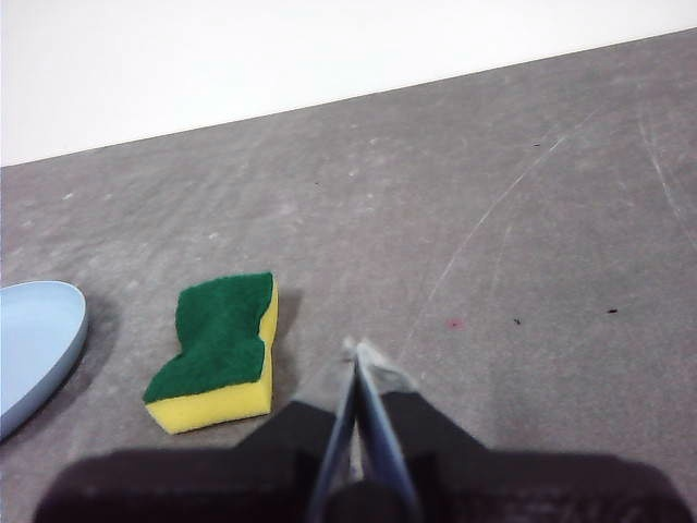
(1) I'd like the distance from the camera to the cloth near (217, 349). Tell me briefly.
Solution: Estimated at 11.2 in.
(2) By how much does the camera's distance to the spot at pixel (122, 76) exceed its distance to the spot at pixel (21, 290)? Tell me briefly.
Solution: I'd say 14.0 in.
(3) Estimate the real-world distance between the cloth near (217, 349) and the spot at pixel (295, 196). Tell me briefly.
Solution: ~10.0 in
